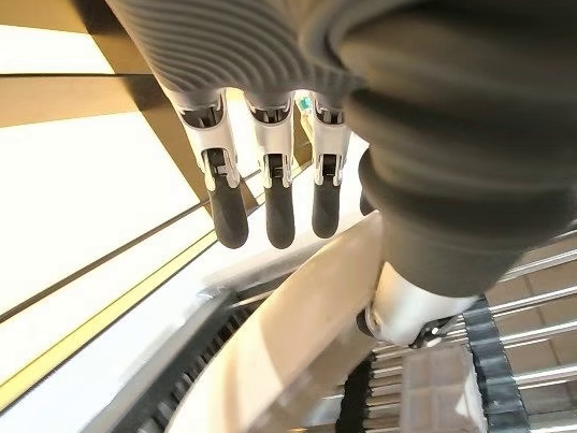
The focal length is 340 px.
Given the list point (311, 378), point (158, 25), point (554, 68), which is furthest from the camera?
point (311, 378)

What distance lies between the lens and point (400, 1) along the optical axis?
0.047 meters

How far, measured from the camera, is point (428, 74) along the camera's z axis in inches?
1.92

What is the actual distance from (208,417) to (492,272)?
123 millimetres

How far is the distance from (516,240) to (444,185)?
17 millimetres

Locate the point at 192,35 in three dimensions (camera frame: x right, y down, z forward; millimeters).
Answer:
(-19, -36, 73)

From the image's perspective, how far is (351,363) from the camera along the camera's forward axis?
12.5 centimetres

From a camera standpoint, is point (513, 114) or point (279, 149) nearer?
point (513, 114)

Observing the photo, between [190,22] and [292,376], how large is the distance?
11.4cm

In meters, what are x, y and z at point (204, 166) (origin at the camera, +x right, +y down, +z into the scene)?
(-0.035, -0.020, 0.143)

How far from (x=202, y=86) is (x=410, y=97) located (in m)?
0.059

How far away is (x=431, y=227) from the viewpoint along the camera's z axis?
6.3 centimetres

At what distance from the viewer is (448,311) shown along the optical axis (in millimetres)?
96

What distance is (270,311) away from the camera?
144 mm

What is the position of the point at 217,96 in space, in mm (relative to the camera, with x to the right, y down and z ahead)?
(-23, -38, 113)

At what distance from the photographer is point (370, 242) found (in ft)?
0.428

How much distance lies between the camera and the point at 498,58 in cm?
4.4

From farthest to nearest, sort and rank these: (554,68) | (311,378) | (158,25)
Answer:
(311,378)
(158,25)
(554,68)

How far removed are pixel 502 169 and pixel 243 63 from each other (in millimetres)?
57

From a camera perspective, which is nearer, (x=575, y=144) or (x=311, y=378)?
(x=575, y=144)

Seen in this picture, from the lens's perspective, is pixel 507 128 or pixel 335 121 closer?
pixel 507 128

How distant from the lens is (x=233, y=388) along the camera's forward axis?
134 mm
